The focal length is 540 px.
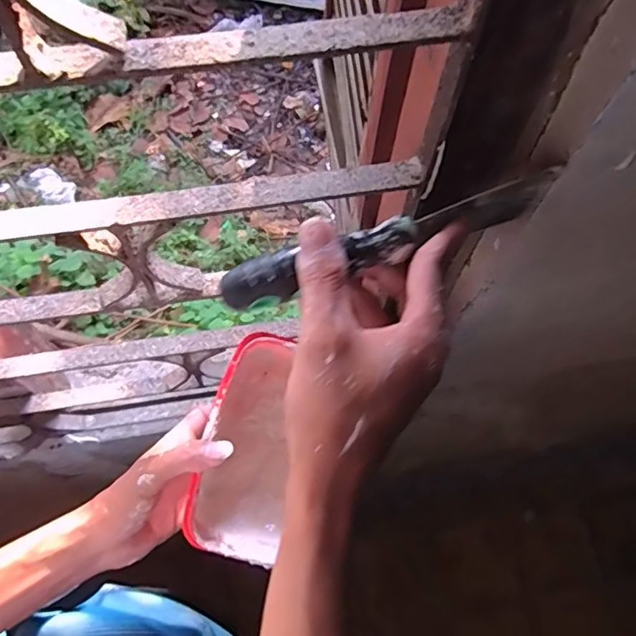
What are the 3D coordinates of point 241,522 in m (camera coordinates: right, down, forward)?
(-0.060, 0.158, 0.417)

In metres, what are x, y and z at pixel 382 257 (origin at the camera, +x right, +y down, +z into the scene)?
(0.035, -0.033, 0.294)

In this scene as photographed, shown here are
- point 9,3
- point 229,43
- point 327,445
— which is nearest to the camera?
point 9,3

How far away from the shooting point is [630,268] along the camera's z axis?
44.3 cm

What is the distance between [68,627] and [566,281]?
1.611ft

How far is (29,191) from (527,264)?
1.985 m

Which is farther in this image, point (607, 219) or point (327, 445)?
point (607, 219)

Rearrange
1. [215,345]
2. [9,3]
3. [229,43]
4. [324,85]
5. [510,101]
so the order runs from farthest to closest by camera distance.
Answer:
[324,85] → [215,345] → [510,101] → [229,43] → [9,3]

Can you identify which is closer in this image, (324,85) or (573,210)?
(573,210)

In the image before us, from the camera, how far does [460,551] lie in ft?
4.471

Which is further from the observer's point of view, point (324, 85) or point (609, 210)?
point (324, 85)

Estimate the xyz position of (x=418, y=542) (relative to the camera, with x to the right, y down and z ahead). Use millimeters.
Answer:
(253, 565, 1355)

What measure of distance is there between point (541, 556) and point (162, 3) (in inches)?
100.36

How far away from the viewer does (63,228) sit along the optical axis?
294 millimetres

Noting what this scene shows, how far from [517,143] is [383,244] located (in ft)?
0.364

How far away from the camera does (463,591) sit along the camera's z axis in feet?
4.415

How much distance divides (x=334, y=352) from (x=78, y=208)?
0.168 m

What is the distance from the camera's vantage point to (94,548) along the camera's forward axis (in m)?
0.377

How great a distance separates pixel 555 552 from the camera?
137.3 cm

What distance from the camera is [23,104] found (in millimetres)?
1949

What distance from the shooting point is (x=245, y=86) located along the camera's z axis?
2.202m

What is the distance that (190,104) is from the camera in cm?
215.4

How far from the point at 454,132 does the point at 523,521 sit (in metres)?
1.329
